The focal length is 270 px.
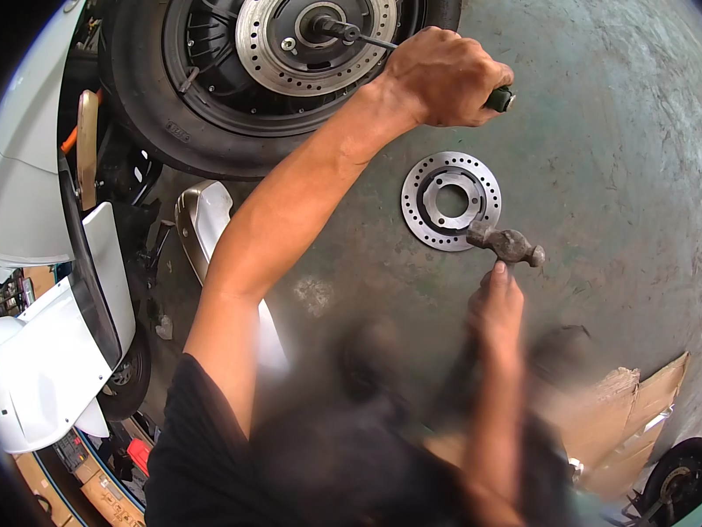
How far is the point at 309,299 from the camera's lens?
0.570 meters

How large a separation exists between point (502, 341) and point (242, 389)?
11.34 inches

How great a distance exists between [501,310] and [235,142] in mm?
393

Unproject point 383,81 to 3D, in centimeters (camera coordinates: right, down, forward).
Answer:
(2.3, -15.1, 18.6)

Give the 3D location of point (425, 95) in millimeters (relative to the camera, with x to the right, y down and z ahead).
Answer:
(54, -132, 175)

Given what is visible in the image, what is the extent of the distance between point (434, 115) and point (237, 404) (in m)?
0.272

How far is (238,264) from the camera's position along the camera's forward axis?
0.220 metres

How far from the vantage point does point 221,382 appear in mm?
171

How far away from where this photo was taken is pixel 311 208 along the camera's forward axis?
0.732 feet

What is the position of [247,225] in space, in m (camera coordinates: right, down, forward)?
(-0.088, -0.033, 0.216)

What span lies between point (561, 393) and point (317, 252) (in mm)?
638

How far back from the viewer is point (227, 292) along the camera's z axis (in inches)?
8.64

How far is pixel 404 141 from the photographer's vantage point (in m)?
0.441

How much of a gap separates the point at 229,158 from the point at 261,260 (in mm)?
167

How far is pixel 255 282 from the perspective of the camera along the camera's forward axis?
0.236 m

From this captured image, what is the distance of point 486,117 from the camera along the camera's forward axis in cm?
18.7

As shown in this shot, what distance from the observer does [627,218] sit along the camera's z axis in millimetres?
312

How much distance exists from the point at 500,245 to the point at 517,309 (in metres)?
0.086

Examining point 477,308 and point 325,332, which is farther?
point 325,332
